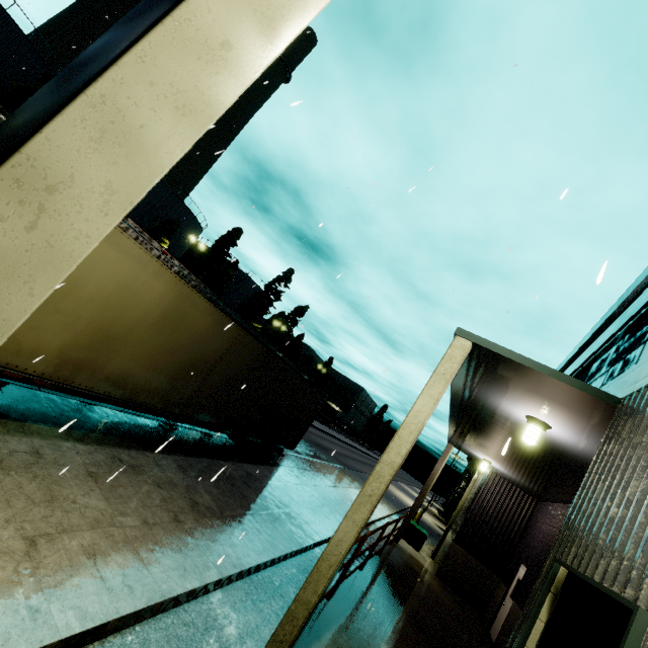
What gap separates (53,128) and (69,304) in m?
5.43

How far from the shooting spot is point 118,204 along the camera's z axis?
0.64 m

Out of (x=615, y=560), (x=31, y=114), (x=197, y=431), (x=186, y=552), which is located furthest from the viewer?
(x=197, y=431)

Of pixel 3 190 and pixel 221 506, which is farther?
pixel 221 506

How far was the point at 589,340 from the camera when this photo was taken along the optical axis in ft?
24.1

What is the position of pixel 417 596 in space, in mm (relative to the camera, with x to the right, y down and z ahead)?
(2796, 8146, 9672)

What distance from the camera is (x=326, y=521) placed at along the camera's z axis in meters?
11.1

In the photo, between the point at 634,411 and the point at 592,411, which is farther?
the point at 592,411

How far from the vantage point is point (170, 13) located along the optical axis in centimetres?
57

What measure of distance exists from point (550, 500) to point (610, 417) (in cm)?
1019

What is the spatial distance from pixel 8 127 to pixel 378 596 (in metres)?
10.3

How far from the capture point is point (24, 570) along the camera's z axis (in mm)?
3299

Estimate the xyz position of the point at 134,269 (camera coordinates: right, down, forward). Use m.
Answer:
(-3.12, -0.89, 5.32)

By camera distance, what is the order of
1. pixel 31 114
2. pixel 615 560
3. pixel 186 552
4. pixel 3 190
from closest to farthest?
pixel 3 190, pixel 31 114, pixel 615 560, pixel 186 552

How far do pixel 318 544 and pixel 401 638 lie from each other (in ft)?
9.99

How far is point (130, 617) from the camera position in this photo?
3656mm

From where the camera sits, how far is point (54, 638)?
294 centimetres

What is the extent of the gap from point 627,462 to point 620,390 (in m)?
1.55

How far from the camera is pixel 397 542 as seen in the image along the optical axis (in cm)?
1401

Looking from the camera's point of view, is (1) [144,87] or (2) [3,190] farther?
(1) [144,87]

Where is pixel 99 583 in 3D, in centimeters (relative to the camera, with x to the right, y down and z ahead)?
(-256, 297, 370)

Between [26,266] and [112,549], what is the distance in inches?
208

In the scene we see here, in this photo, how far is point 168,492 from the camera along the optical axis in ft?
20.7
